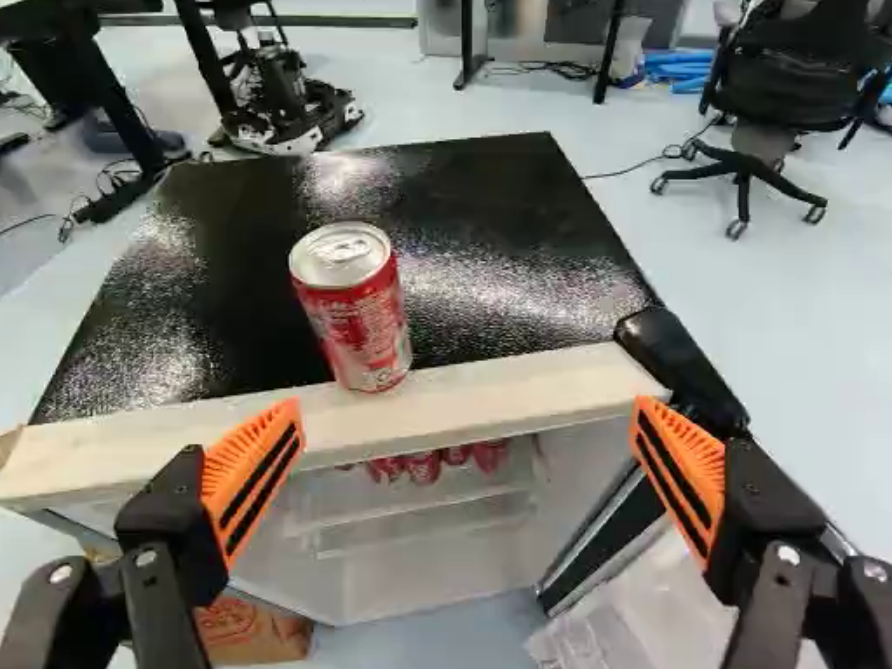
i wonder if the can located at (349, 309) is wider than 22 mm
yes
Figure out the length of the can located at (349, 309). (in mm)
~110 mm
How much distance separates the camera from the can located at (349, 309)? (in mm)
~225 mm
